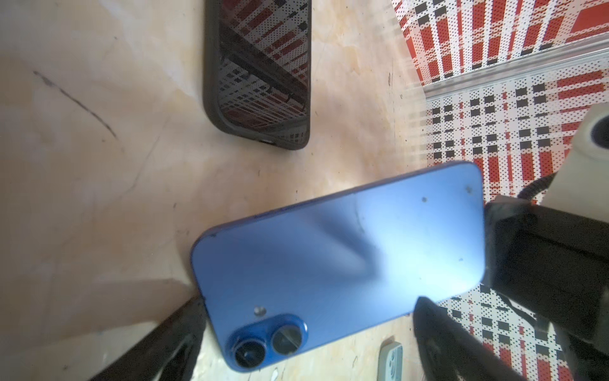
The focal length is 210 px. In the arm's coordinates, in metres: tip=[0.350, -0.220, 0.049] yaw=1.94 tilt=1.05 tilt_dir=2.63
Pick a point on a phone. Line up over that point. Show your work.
Phone: pixel (318, 269)
Going straight down, the gripper lands at: (286, 305)
Gap right in the picture ≈ 0.008 m
Gap up in the picture ≈ 0.016 m
Picture right, in the arm's axes = (cos(yaw), sin(yaw)) = (cos(1.94), sin(1.94)) = (-0.361, 0.933)
Picture up, in the arm's axes = (-sin(yaw), cos(yaw)) = (-0.933, -0.361)
Move = gap right * picture right + gap up * picture up = 0.008 * (-0.361, 0.933) + 0.016 * (-0.933, -0.361) = (-0.018, 0.002) m
Goal = tip + move = (0.350, -0.220) + (-0.018, 0.002) = (0.332, -0.218) m
Length of the move = sqrt((-0.018)^2 + 0.002^2) = 0.018 m
Lined up already (within 0.02 m)? 0.018 < 0.02, so yes
